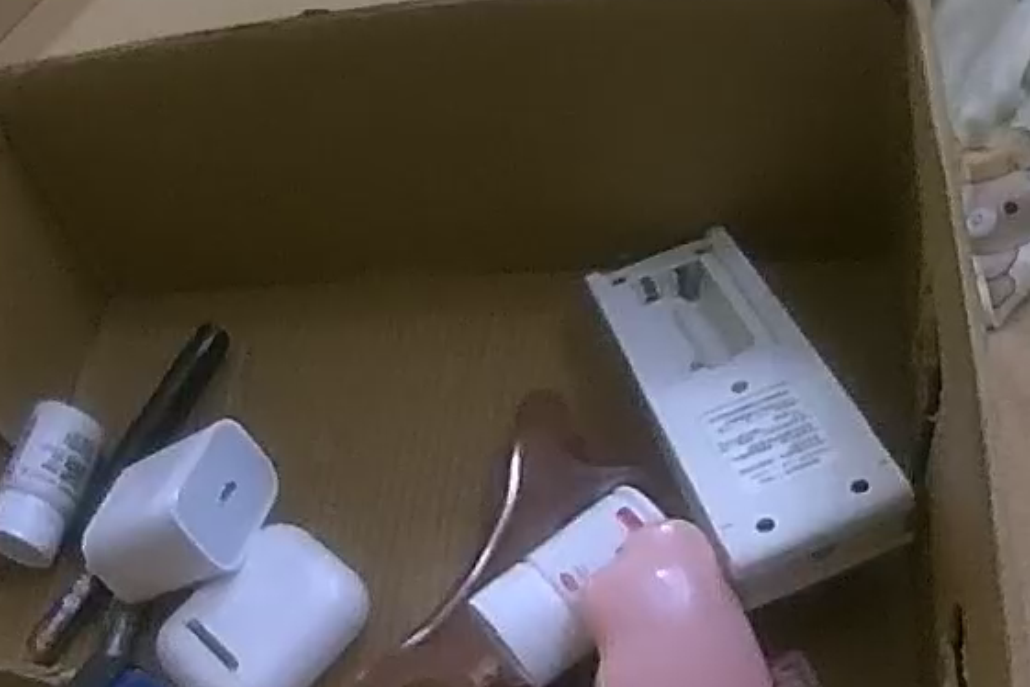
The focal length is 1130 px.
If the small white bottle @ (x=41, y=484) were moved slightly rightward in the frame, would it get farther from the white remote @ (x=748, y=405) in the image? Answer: no
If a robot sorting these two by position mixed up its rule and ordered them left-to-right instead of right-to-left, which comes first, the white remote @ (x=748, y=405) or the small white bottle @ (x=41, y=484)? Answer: the small white bottle
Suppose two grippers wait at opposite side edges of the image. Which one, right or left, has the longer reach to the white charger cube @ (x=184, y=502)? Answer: right
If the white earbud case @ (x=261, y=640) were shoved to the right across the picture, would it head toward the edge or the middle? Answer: the middle
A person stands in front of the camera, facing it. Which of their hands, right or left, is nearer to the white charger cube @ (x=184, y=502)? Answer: right
